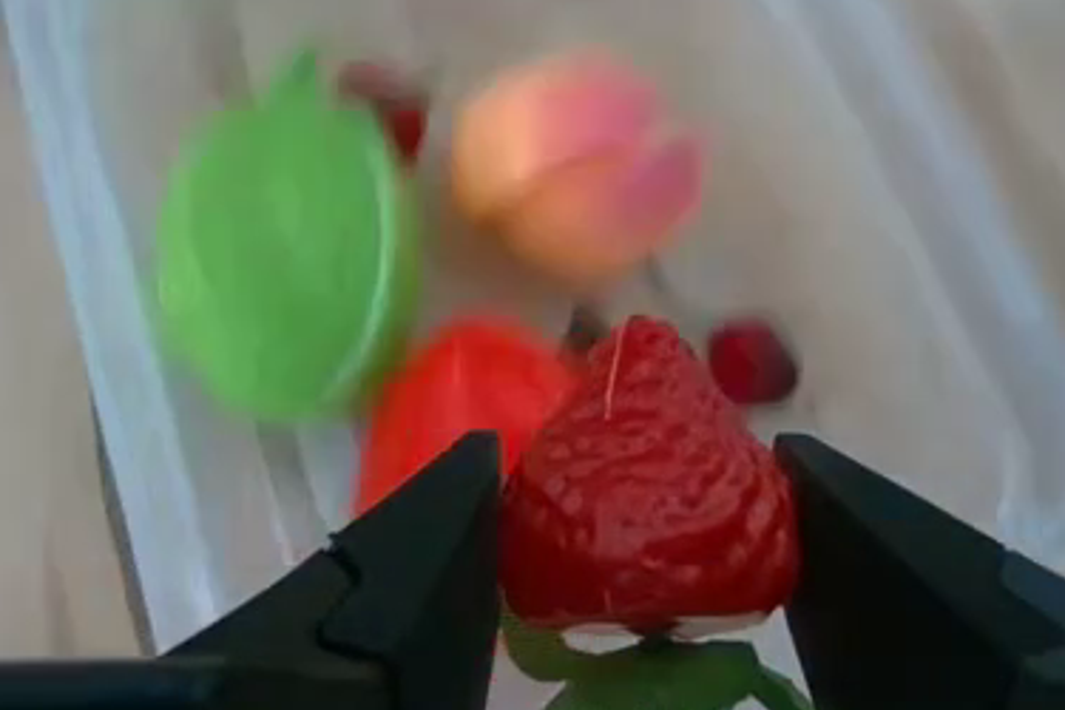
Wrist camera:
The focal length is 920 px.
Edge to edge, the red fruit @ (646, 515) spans 3cm.
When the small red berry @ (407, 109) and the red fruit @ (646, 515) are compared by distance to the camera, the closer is the red fruit.
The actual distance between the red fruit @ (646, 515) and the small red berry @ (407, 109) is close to 15cm.
